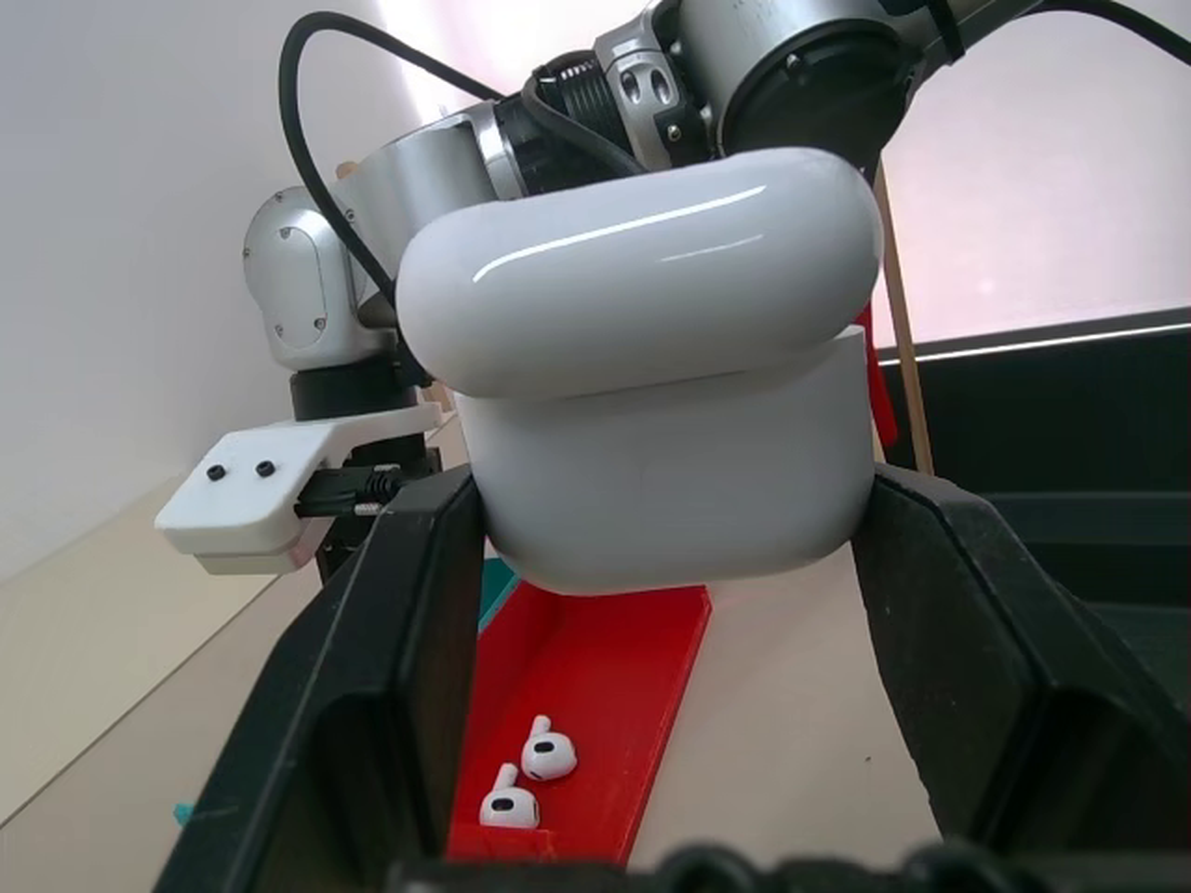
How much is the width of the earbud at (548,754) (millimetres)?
17 millimeters
